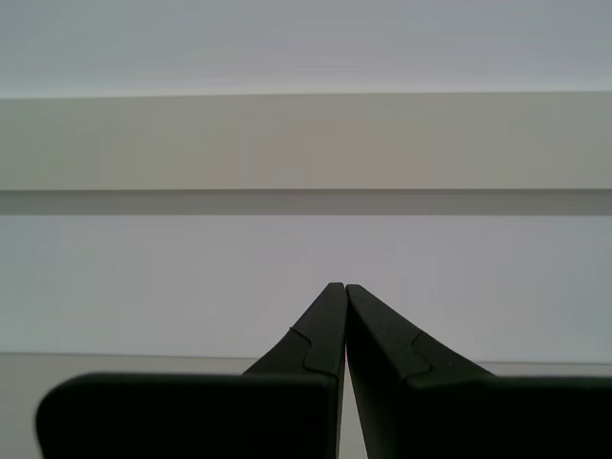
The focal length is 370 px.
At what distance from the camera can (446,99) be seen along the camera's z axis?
0.409 meters

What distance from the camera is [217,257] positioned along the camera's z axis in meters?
0.532

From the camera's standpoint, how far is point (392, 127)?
0.425 m

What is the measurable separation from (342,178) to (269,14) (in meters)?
0.198

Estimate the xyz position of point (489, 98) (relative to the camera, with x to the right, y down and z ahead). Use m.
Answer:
(0.196, -0.147, 0.408)

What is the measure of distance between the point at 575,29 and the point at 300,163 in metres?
0.328

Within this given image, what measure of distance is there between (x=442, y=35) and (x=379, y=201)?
0.204 meters

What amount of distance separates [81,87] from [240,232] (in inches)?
10.25

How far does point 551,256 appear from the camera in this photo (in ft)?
1.661

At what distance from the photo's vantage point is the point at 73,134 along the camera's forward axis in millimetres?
443

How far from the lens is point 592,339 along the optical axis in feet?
1.784

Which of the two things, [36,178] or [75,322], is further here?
[75,322]

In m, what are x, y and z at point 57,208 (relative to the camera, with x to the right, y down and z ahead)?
(-0.355, -0.032, 0.512)

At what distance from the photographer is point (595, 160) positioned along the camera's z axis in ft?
1.387

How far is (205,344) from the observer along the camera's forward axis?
0.575m

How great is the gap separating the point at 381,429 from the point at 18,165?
0.555m

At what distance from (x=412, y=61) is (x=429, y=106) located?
5.4 cm

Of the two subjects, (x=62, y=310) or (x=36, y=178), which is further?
(x=62, y=310)

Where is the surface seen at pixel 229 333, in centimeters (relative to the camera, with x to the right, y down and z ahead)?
(-12.8, 15.6, 56.6)

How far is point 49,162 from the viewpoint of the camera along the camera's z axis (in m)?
0.456

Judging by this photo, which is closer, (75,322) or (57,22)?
(57,22)
